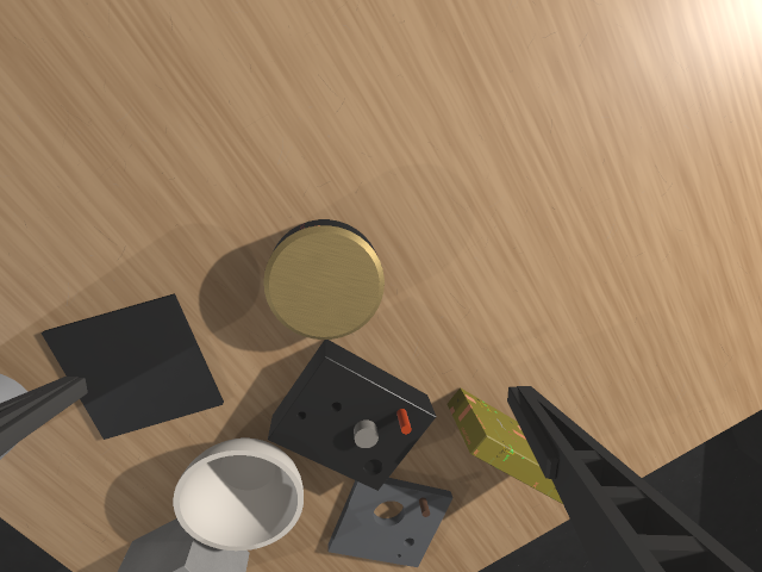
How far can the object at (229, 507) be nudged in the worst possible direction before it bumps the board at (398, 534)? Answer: 0.05 metres
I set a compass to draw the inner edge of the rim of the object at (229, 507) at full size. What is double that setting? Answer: 0.09 metres
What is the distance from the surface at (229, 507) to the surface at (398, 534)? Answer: 0.16 metres
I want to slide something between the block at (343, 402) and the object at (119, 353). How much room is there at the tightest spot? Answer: 0.04 metres
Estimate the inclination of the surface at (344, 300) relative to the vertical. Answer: 90°
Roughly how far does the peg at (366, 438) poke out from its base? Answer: 0.01 metres
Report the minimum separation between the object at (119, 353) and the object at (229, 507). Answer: 0.03 metres
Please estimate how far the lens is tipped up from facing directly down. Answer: 19°
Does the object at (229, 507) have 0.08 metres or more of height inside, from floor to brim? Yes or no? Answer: no
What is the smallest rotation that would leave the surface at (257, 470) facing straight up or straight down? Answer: 0°
